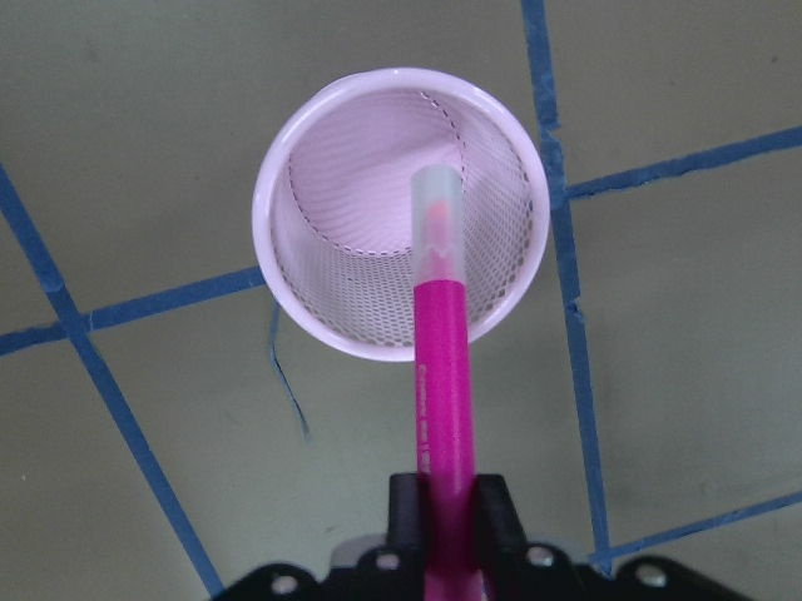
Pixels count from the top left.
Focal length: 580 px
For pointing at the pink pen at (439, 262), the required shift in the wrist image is up.
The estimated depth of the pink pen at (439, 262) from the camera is one hundred seventy-three millimetres.
